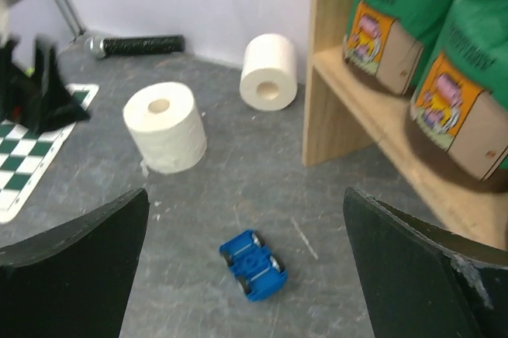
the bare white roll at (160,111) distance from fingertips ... 41.6 cm.
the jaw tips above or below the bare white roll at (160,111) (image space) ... Below.
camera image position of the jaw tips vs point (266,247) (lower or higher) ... Higher.
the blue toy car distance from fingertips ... 28.8 cm.
